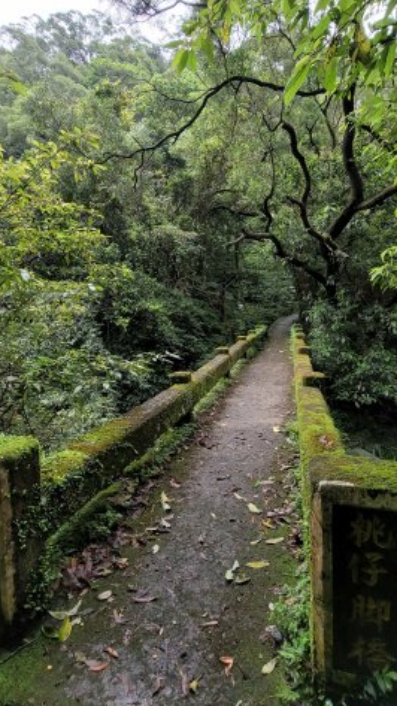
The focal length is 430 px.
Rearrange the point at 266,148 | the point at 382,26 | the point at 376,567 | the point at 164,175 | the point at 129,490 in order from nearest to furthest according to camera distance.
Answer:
the point at 382,26, the point at 376,567, the point at 129,490, the point at 266,148, the point at 164,175

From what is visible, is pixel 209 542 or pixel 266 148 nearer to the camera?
pixel 209 542

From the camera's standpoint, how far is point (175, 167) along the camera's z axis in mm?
16675

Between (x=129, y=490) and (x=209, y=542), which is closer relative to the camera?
(x=209, y=542)

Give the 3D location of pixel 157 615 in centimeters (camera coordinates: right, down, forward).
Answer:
(-30, 185, 315)

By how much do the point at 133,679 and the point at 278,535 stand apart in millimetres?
1892

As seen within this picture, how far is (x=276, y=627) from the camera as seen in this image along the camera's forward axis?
3000 millimetres

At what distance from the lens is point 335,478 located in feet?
7.98

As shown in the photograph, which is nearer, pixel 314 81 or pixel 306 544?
pixel 306 544

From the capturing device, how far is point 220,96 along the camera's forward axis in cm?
1267

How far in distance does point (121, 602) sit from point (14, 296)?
258cm

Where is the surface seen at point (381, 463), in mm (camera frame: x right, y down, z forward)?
(1113, 664, 2691)

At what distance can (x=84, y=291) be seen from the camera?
419 cm

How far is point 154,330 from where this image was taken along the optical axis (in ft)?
42.2

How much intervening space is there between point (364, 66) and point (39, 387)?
294 cm

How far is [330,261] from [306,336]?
6.26 m

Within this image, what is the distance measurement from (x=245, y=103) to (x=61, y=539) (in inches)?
515

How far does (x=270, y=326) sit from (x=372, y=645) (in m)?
24.7

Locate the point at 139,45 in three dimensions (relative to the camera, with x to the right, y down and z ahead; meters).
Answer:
(-5.69, -29.78, 38.97)

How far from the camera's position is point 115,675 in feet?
8.73

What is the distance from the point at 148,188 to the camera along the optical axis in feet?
45.8

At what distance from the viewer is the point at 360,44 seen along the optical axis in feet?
6.44

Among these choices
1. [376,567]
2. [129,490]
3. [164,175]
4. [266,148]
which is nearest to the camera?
[376,567]
